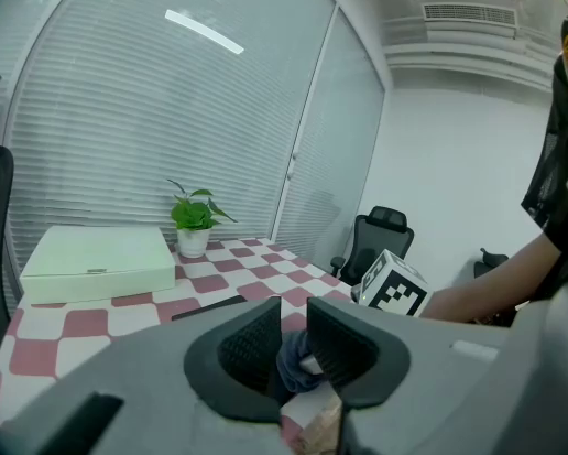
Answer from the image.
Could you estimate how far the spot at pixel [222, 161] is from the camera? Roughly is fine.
About 0.59 m
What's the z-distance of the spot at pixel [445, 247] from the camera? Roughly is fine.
About 1.16 m
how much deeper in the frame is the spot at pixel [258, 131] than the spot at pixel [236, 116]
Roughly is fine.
About 0.09 m
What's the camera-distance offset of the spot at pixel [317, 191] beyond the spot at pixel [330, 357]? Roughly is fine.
About 0.97 m
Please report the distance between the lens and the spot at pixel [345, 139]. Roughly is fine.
About 1.08 m
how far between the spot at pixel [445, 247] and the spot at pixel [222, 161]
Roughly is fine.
About 1.88 m
